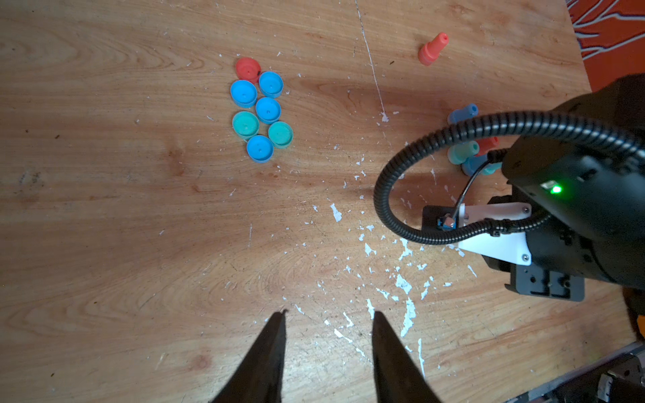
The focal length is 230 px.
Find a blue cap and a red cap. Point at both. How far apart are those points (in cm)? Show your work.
Blue cap: at (243, 88), depth ≈ 24.1 cm
Red cap: at (247, 68), depth ≈ 24.7 cm
Difference in the image plane ≈ 2.4 cm
Depth difference = 24.7 − 24.1 = 0.6 cm
Total distance = √(difference in the image plane² + depth difference²) = √(2.4² + 0.6²) = 2.5 cm
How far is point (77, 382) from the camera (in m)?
0.167
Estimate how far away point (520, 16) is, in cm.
45.9
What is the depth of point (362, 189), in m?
0.270
